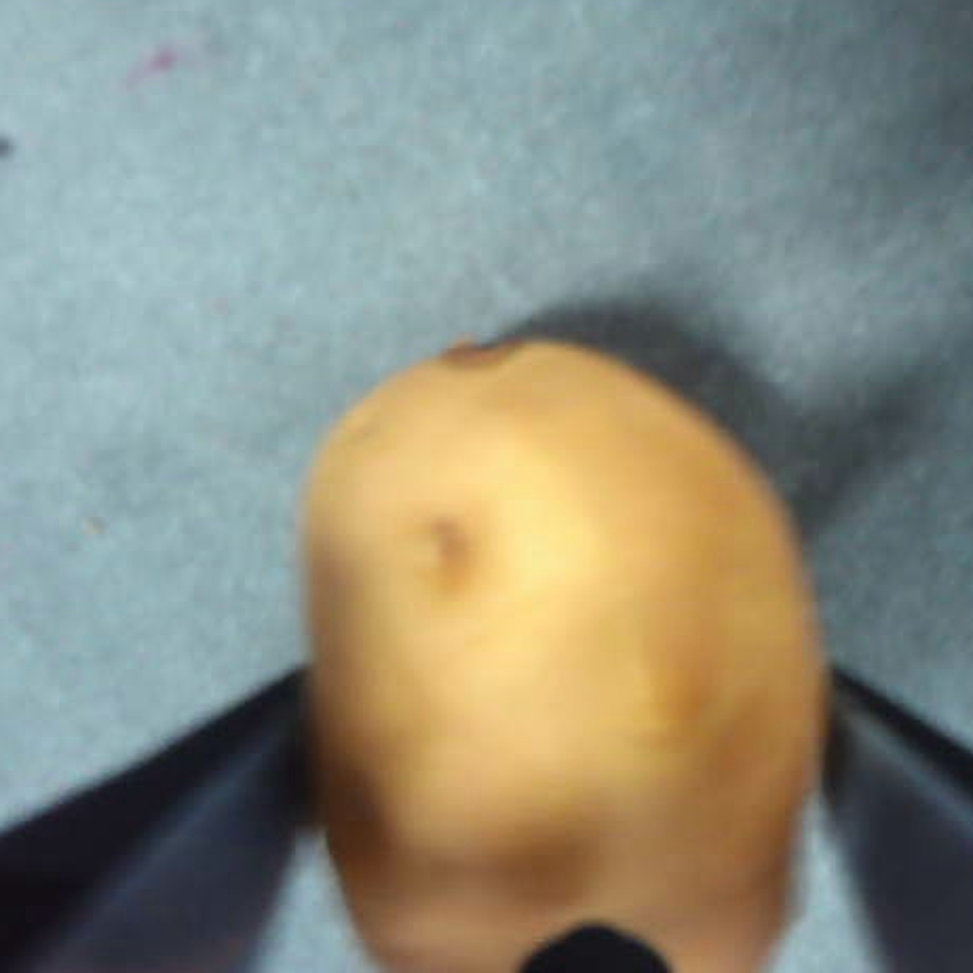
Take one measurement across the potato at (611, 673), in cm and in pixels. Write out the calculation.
Real size: about 5.8 cm
Edges: (311, 673), (824, 673)
Apparent size = 824 - 311 = 513 px
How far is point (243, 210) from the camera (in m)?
0.13
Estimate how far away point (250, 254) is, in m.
0.13
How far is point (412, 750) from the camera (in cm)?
9.6
